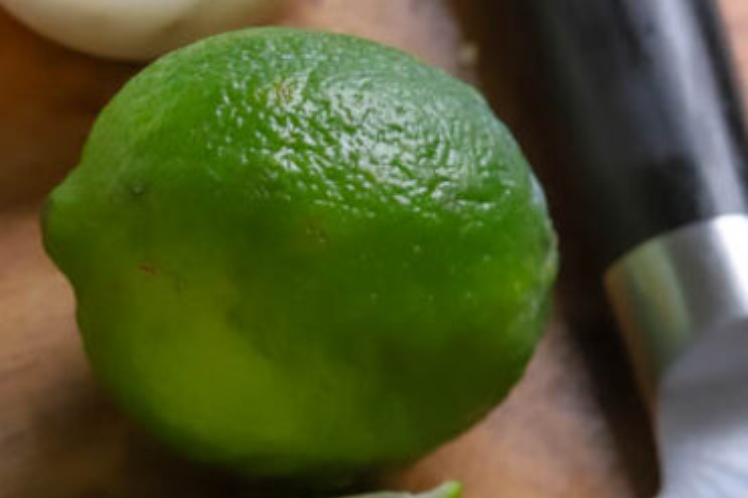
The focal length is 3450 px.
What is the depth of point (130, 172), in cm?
39.5
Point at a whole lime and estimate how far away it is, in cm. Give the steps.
Location: (305, 251)
Edge pixels: (45, 206), (549, 297)
Apparent size = √((549 - 45)² + (297 - 206)²) = 512 px
Physical size ≈ 5.8 cm
Depth = focal length × physical size / apparent size = 3450 × 5.8 / 512 = 39.1 cm
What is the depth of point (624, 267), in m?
0.43
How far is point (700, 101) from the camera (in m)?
0.43
